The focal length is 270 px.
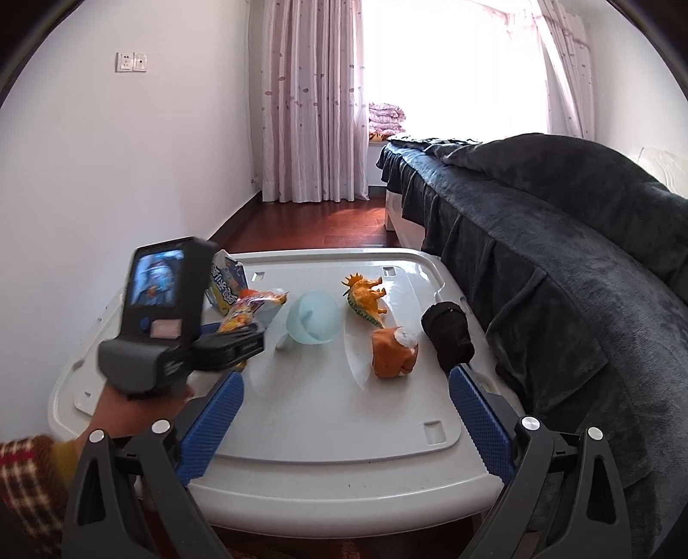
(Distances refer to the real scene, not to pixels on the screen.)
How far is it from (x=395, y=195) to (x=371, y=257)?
0.82m

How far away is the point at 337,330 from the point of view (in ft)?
1.10

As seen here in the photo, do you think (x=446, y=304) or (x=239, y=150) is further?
(x=239, y=150)

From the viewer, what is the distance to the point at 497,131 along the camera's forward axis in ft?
6.47

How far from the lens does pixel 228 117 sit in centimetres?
122.7

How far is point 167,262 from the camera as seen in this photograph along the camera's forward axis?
163 millimetres

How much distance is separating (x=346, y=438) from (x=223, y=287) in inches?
10.01

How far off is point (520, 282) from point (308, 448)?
283mm

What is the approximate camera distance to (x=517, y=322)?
0.25 meters

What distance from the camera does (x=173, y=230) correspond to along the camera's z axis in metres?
0.92

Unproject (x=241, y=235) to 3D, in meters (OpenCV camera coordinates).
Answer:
(-0.637, -0.384, 1.496)

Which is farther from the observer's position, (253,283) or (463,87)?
(463,87)

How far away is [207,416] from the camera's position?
7.6 cm

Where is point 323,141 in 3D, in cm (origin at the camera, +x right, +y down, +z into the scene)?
(-16.3, -111.9, 164.6)

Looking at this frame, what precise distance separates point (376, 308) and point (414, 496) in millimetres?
234

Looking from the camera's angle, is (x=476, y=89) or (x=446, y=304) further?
(x=476, y=89)

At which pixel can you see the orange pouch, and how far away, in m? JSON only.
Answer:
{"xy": [247, 311], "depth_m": 0.292}

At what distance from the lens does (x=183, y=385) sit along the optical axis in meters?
0.14
